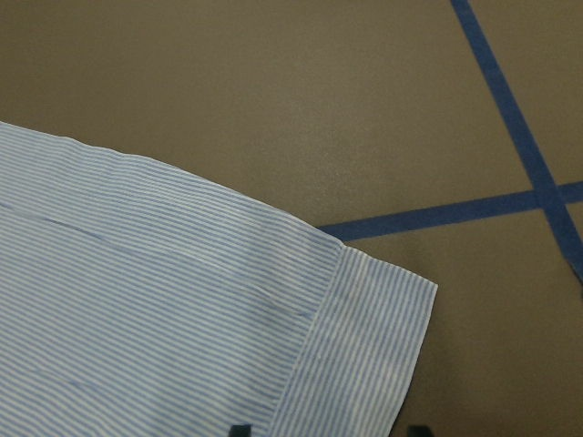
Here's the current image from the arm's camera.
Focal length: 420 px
> how far away is pixel 422,86 from the camera in this shot
Answer in centimetres.
23.0 centimeters
> From the camera's point of view, is pixel 256,340 more than 30 centimeters away? Return a boolean.
false
> Let me know the depth of pixel 461,184. Answer in centimetres.
20.0 centimeters
